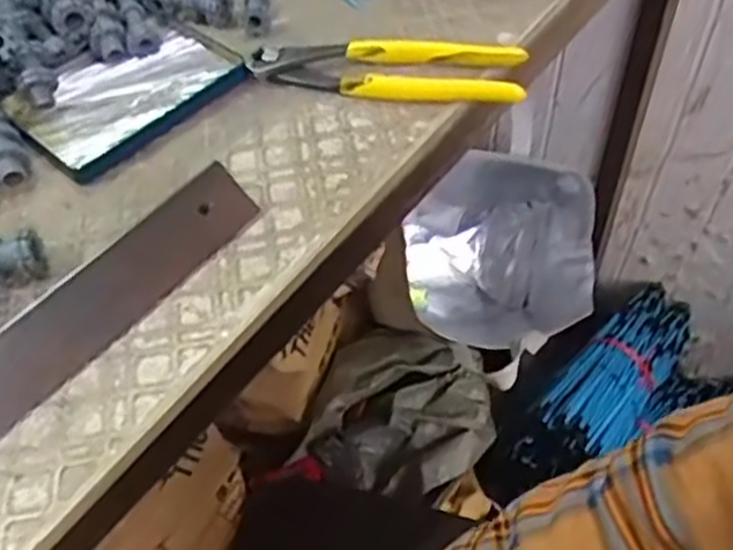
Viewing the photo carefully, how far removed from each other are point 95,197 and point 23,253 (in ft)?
0.207

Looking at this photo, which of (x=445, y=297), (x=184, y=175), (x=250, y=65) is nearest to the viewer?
(x=184, y=175)

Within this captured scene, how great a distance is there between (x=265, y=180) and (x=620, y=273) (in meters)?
0.823

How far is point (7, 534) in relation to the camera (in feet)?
0.998

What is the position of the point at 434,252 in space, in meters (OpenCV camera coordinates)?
(0.106, -0.035, 1.212)

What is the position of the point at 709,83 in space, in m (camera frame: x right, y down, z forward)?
(0.383, -0.214, 0.867)

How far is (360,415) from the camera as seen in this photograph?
1.011 meters

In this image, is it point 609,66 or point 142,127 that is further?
point 609,66

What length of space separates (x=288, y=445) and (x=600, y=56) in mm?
643

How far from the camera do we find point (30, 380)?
342 mm

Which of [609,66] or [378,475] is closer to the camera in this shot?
[609,66]

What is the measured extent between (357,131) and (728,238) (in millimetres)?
682

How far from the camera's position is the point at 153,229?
382 millimetres

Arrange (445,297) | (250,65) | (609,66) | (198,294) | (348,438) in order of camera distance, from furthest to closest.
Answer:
(445,297) > (348,438) > (609,66) > (250,65) > (198,294)

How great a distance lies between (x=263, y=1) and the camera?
514 mm

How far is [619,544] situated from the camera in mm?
302

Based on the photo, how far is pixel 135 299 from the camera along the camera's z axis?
374 millimetres

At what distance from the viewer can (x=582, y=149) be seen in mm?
1022

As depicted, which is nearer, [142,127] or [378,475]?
[142,127]

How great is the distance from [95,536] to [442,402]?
0.658 metres

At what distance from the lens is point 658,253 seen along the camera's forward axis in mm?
1053

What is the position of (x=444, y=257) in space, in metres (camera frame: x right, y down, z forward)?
(0.123, -0.028, 1.211)

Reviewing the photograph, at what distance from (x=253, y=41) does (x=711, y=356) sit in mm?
880
